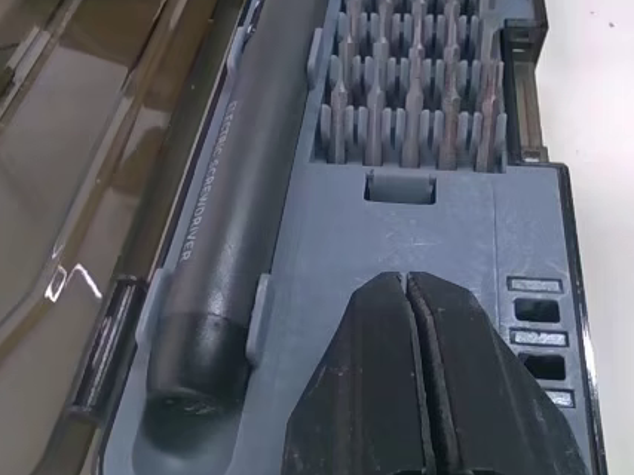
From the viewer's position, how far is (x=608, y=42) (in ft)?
0.55

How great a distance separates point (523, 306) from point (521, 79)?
7.0 centimetres

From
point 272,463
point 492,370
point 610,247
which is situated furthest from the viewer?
point 610,247

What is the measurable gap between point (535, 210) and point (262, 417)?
6.7cm

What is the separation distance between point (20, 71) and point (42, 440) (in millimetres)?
111

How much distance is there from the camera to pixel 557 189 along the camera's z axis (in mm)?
119

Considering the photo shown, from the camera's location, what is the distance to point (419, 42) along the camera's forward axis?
142 millimetres

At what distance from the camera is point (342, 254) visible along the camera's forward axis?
11.3 centimetres

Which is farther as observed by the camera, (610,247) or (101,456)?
(610,247)

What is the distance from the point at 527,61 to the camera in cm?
15.3

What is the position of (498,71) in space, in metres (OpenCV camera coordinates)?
(0.042, -0.039, 0.136)

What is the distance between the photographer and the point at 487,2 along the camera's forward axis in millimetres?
150

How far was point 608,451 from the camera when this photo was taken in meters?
0.10

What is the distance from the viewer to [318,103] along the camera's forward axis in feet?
0.45

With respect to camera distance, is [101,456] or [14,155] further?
[14,155]

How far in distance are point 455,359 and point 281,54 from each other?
0.10 meters

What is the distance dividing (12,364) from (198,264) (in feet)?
0.16

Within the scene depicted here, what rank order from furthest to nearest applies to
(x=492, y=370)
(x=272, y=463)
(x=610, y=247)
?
(x=610, y=247), (x=272, y=463), (x=492, y=370)

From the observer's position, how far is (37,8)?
191mm

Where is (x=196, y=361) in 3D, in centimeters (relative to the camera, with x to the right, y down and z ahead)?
(-1.9, 2.0, 9.5)

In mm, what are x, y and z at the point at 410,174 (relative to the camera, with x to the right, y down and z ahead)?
(20, -13, 124)

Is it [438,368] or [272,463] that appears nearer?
[438,368]

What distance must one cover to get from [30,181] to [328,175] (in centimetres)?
7.7
